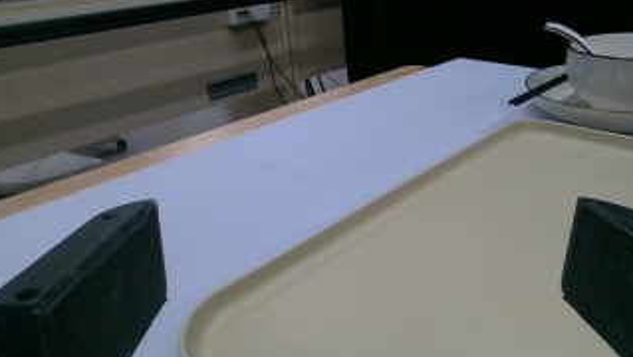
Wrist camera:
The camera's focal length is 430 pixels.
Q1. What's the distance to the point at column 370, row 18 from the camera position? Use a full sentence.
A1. Measured from the camera, the point at column 370, row 18 is 133.6 cm away.

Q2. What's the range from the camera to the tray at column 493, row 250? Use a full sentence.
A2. The distance between the lens and the tray at column 493, row 250 is 25.8 cm.

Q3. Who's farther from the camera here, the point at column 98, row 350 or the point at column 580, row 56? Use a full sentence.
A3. Comparing how far the point at column 98, row 350 and the point at column 580, row 56 are from the camera, the farther is the point at column 580, row 56.

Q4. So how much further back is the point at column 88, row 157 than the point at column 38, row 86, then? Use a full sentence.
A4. Along the optical axis, the point at column 88, row 157 is offset behind the point at column 38, row 86 by 48.9 cm.

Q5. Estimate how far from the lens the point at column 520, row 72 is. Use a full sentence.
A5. The camera sees the point at column 520, row 72 at a depth of 60.4 cm.

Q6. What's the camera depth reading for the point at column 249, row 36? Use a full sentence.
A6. From the look of it, the point at column 249, row 36 is 146.6 cm from the camera.

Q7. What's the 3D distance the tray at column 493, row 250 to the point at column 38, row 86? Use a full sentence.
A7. The distance separating the tray at column 493, row 250 and the point at column 38, row 86 is roughly 128.1 cm.

